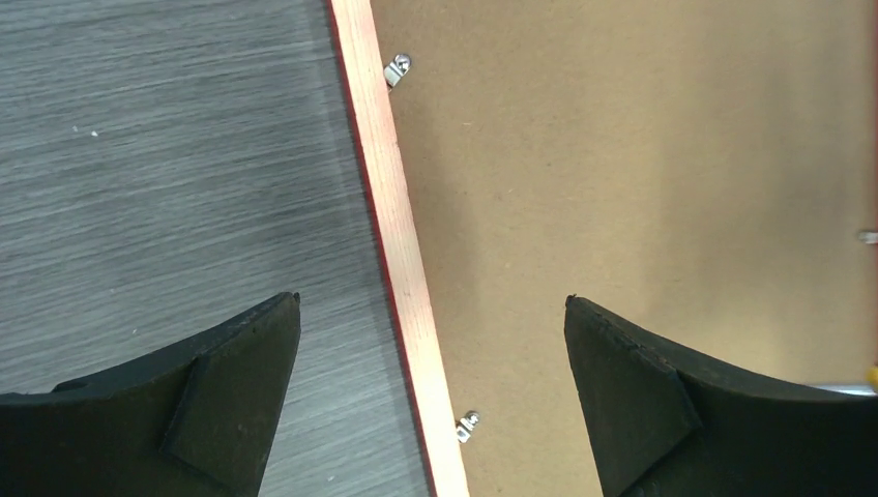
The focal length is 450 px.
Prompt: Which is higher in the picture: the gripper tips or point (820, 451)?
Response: the gripper tips

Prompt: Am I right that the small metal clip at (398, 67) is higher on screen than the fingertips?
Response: yes

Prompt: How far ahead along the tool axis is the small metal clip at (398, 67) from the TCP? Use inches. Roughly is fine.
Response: roughly 4 inches

